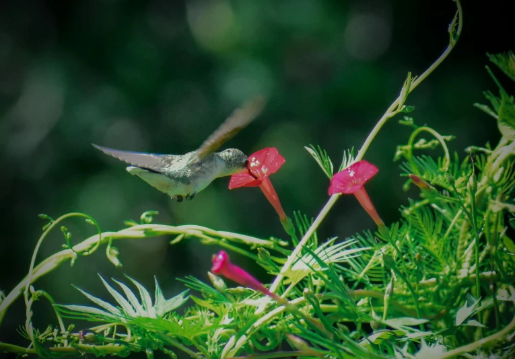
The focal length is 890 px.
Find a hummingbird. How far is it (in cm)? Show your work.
Position in the image: (195, 161)
Opposite edges: (141, 179), (262, 106)
Size in the image = √((262 - 141)² + (179 - 106)²) = 141 px
Physical size ≈ 8.5 cm
Depth = focal length × physical size / size in the image = 890 × 8.5 / 141 = 53.7 cm
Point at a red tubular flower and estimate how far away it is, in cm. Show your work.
Position in the image: (261, 176)
Opposite edges: (255, 152), (281, 221)
Size in the image = √((281 - 255)² + (221 - 152)²) = 74 px
Physical size ≈ 4.1 cm
Depth = focal length × physical size / size in the image = 890 × 4.1 / 74 = 49.3 cm
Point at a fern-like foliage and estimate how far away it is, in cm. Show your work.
Position in the image: (124, 304)
Opposite edges: (60, 310), (186, 299)
Size in the image = √((186 - 60)² + (310 - 299)²) = 126 px
Physical size ≈ 6.4 cm
Depth = focal length × physical size / size in the image = 890 × 6.4 / 126 = 45.2 cm
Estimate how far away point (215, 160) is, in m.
0.550
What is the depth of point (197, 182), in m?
0.536
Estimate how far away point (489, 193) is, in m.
0.453
